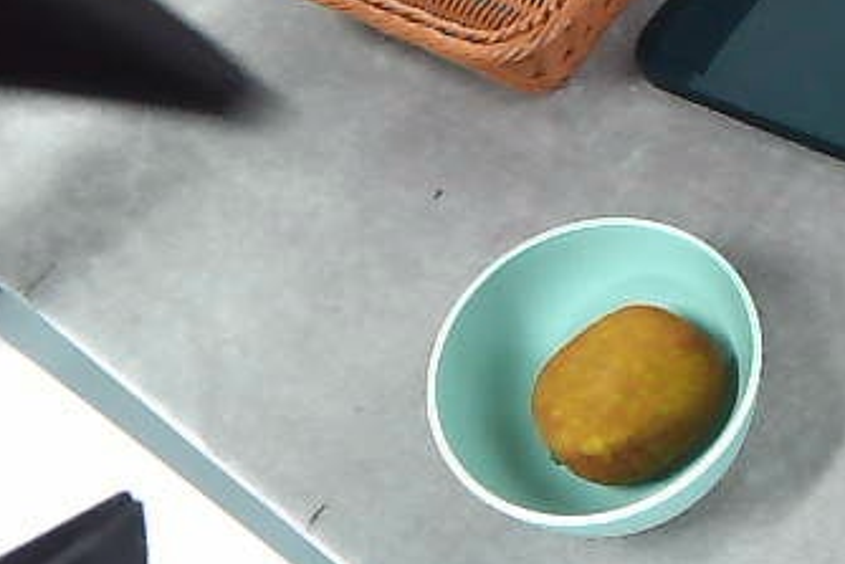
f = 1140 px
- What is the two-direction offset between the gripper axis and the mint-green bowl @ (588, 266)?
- Right 0.8 cm, then down 9.4 cm
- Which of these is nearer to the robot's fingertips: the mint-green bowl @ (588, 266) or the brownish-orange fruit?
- The brownish-orange fruit
